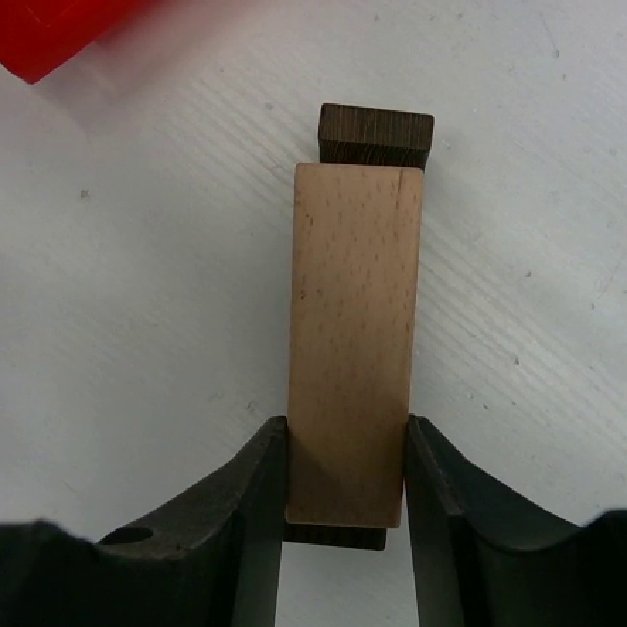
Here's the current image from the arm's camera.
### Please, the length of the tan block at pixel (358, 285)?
Lengthwise, the tan block at pixel (358, 285) comes in at around 9.1 cm.

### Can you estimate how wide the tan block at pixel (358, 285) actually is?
The width of the tan block at pixel (358, 285) is 3.0 cm.

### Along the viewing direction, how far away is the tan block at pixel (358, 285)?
Relative to the camera, the tan block at pixel (358, 285) sits at a depth of 13.9 cm.

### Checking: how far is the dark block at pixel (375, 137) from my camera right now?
The z-distance from the camera to the dark block at pixel (375, 137) is 14.7 cm.

